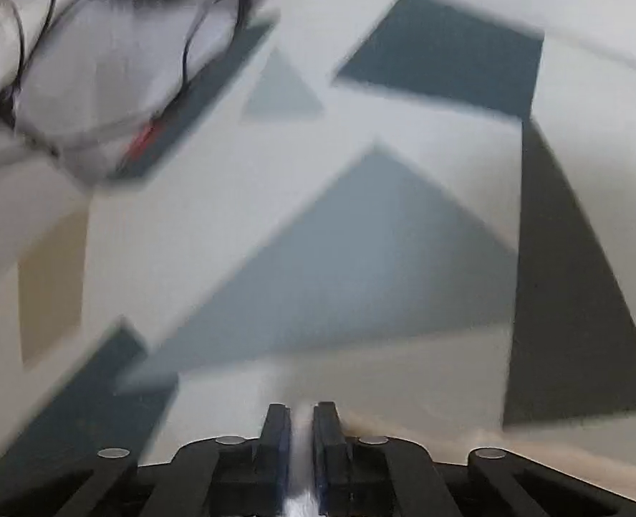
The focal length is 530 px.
Question: How far does the camera sit from the surface at <618, 340>?
Answer: 15.5cm.

Question: I want to know how far the surface at <53, 243> is from the surface at <238, 229>.
Answer: 12.2cm.

Question: Work out how far the surface at <631, 484> is from the camera's viewpoint.
Answer: 12.8cm.

Question: Kindly provide the distance between the surface at <631, 484> and the surface at <252, 124>.
Answer: 24.0cm.

